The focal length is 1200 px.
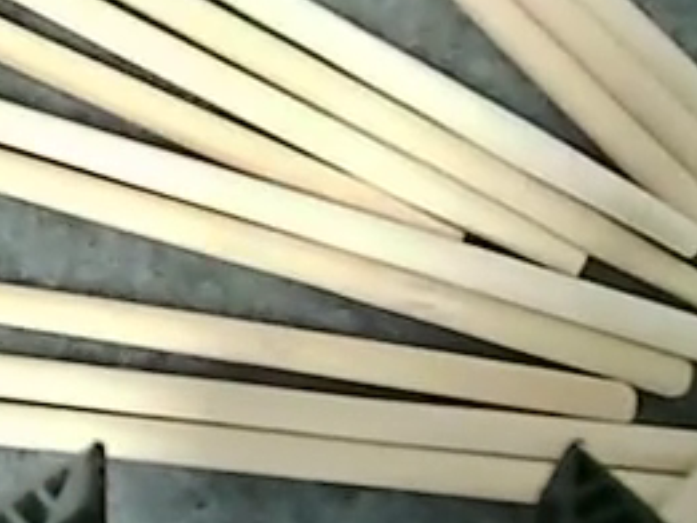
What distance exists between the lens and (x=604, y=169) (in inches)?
6.22

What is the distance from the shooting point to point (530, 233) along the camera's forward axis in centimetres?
15.7

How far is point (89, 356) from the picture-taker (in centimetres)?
15.5

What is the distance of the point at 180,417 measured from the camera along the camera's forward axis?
0.152 meters

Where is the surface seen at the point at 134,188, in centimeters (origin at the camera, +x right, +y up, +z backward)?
(-2.8, 1.0, -15.7)

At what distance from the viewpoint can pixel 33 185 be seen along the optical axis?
156 millimetres

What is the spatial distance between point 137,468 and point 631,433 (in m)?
0.062

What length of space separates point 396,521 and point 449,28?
2.56 inches

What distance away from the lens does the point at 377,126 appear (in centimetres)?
15.9

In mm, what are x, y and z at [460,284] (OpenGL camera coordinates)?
(14, -3, -155)

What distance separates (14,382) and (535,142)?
0.074 metres

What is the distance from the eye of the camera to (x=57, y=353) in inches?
6.09

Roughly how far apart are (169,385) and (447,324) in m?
0.036

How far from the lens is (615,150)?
0.524 ft

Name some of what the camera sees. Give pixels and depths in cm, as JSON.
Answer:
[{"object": "wooden chopsticks", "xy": [156, 198], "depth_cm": 15.6}]
